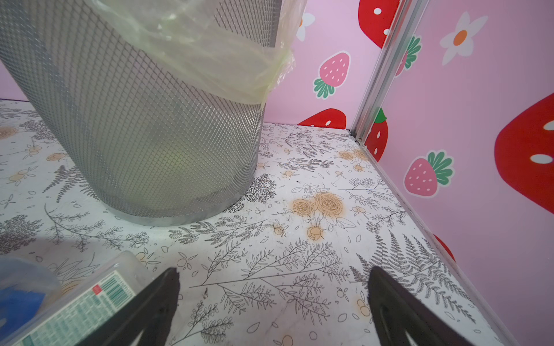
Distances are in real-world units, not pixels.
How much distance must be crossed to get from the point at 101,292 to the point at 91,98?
0.150m

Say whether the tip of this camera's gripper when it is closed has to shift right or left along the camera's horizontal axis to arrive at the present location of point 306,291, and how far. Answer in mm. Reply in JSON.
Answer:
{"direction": "right", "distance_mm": 32}

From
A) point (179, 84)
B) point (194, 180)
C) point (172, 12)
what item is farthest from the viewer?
point (194, 180)

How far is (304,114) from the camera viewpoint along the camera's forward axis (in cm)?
48.7

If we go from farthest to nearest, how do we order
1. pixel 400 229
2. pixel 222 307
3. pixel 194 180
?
pixel 400 229, pixel 194 180, pixel 222 307

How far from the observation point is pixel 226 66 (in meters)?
0.127

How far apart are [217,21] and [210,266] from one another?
19.2cm

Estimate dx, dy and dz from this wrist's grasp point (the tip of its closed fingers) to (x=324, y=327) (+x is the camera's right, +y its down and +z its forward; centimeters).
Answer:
(4.4, 7.8, 7.4)

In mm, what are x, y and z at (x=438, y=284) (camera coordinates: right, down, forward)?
(181, 117, 212)

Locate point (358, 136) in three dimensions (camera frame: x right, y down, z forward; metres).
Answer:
(0.220, -0.081, 0.503)

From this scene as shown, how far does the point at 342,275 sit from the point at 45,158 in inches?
16.51

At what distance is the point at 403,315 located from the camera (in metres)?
0.070

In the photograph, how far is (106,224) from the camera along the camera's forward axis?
0.700 feet

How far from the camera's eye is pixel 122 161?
0.160m

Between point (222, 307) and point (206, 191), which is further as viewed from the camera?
point (206, 191)

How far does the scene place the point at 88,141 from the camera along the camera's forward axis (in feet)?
0.489

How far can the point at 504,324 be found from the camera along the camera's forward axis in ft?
0.647

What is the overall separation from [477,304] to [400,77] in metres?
0.369

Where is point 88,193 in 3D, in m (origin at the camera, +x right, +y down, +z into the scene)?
(-0.229, 0.028, 0.240)

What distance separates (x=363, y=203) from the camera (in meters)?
0.290

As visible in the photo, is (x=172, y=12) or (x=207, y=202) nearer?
(x=172, y=12)

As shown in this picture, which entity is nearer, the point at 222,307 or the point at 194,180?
the point at 222,307

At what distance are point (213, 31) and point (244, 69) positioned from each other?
0.105 ft

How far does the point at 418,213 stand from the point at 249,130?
337 millimetres

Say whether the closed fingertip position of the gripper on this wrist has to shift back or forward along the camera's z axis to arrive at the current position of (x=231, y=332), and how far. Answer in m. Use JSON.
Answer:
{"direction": "forward", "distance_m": 0.063}

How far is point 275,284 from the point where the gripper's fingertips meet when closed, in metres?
0.110

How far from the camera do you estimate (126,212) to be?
0.203 metres
